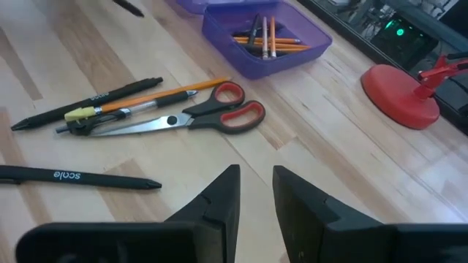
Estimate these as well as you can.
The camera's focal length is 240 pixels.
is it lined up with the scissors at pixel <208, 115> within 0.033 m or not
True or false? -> false
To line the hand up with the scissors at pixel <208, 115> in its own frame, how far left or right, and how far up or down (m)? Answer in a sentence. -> In gripper coordinates, pointing the fingers straight at the scissors at pixel <208, 115> calls for a shift of 0.042 m to the left and 0.021 m down.
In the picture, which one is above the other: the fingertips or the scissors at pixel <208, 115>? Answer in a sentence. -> In the picture, the scissors at pixel <208, 115> is above the fingertips.
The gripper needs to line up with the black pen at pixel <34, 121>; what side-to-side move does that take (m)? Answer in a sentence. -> The lateral offset of the black pen at pixel <34, 121> from the gripper fingertips is 0.188 m to the left.
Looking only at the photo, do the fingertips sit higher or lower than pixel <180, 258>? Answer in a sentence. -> The fingertips are higher in the photo.
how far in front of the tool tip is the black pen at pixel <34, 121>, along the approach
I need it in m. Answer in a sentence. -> Along the tool axis, the black pen at pixel <34, 121> sits beyond the tool tip by 0.100 m.
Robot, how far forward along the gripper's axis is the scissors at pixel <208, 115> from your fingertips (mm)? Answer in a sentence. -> The forward offset of the scissors at pixel <208, 115> from the gripper's fingertips along the gripper's pointing direction is 164 mm.
